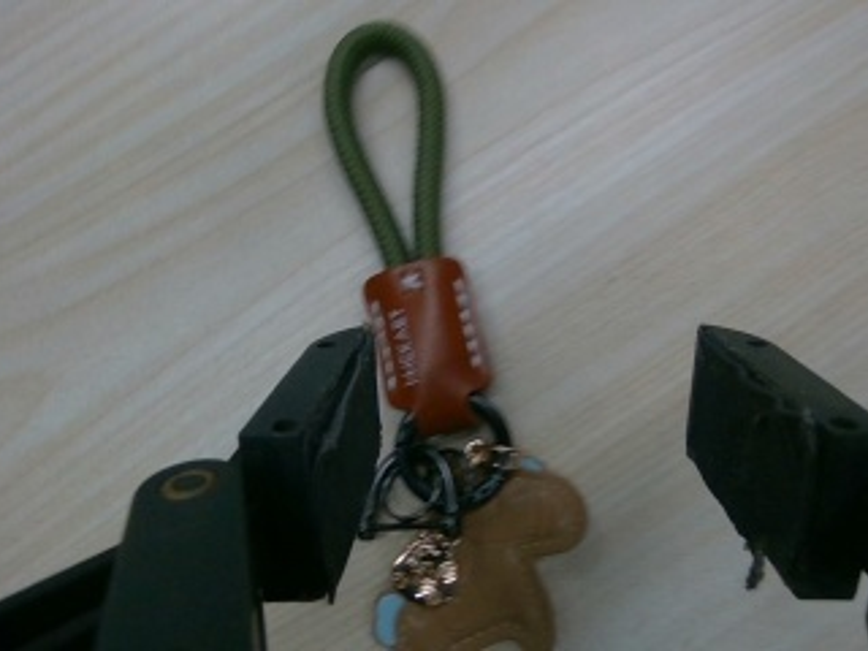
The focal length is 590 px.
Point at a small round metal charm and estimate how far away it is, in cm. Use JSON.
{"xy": [427, 576], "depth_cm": 13.6}
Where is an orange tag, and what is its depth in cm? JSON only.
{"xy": [421, 318], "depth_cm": 13.8}
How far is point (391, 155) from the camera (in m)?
0.152
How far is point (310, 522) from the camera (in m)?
0.069
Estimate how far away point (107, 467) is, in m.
0.144
